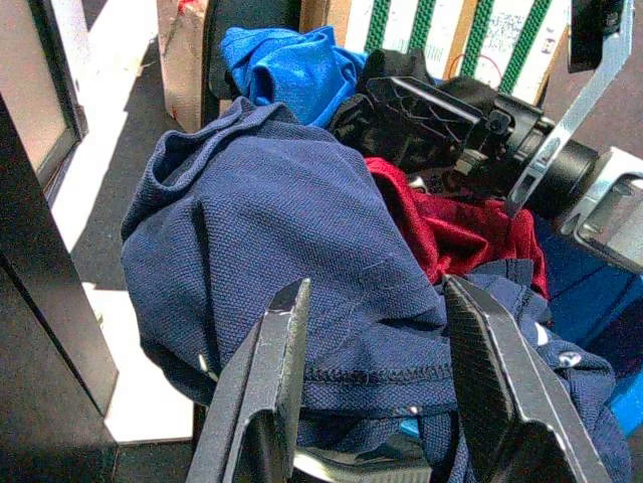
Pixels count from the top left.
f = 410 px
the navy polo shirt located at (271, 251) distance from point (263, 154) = 55 millimetres
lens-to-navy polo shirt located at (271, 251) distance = 156 millimetres
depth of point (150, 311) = 172 millimetres
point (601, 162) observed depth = 213 millimetres
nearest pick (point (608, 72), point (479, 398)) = Point (479, 398)
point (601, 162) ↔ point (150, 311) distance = 232 millimetres
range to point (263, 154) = 188 millimetres
